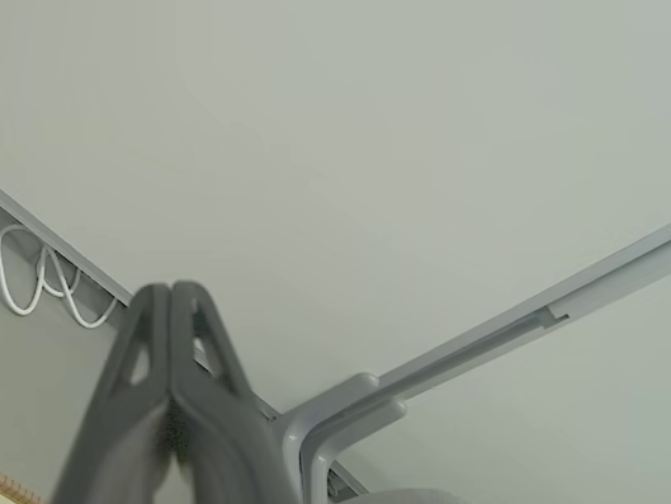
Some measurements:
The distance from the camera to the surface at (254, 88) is 0.683m.
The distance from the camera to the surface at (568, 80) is 0.735m.
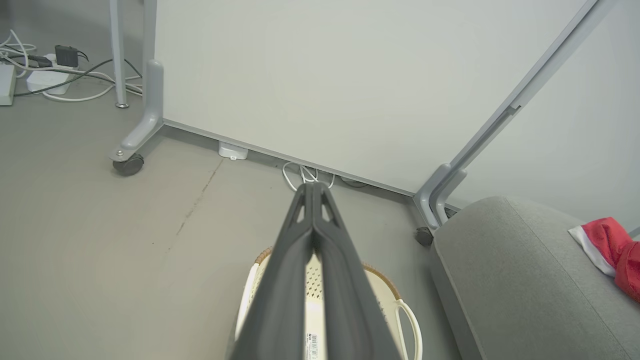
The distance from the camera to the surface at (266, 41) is 0.605m.
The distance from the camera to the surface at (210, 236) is 0.583m.
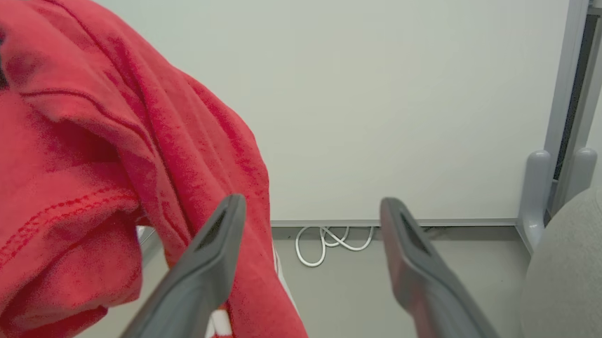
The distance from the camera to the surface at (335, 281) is 0.754m.
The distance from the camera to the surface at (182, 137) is 0.126m.
